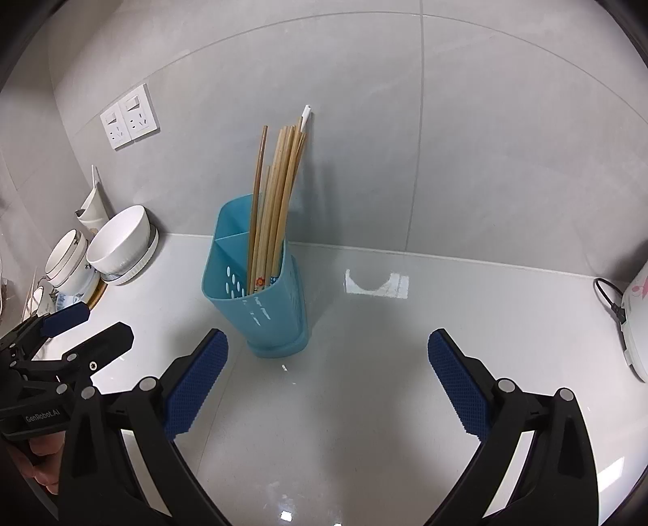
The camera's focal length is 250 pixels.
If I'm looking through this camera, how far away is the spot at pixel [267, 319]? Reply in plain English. From where the picture was taken, the spot at pixel [267, 319] is about 22.7 cm away.
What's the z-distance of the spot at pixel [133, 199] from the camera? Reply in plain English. From the viewpoint of this photo, the spot at pixel [133, 199] is 42.7 cm away.
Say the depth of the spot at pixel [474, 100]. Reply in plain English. Relative to the camera, the spot at pixel [474, 100] sits at a depth of 18.9 cm.
